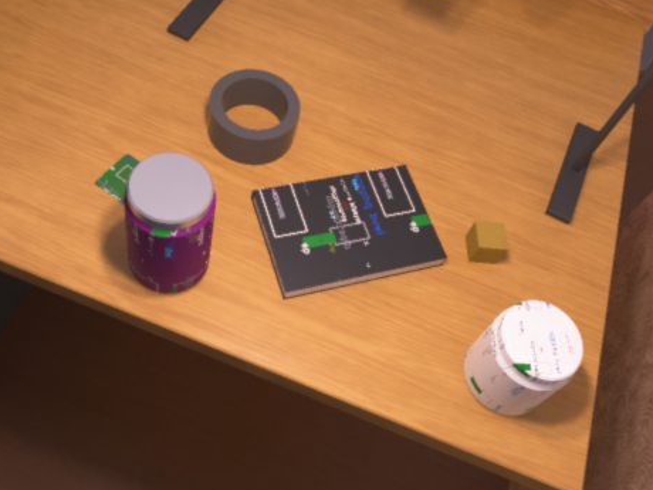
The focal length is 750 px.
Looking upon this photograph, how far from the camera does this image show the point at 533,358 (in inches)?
26.91

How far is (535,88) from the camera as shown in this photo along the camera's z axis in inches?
39.54

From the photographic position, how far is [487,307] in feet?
2.685

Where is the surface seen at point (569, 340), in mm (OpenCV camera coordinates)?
(226, 88, 701)

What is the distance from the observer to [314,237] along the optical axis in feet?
2.627

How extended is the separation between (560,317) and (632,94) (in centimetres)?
27.4

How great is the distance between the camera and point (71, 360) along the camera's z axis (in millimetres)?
1536

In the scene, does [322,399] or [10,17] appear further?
[10,17]

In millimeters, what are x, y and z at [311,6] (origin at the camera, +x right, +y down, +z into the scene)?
(-20, -325, 1004)

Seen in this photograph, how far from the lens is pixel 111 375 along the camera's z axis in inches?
60.45

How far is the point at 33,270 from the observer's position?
740 mm

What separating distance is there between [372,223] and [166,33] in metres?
0.368

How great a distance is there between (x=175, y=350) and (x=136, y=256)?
920mm

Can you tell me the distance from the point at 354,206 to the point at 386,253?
66 millimetres

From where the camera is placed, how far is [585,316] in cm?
83.7

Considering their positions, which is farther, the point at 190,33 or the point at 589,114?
the point at 589,114
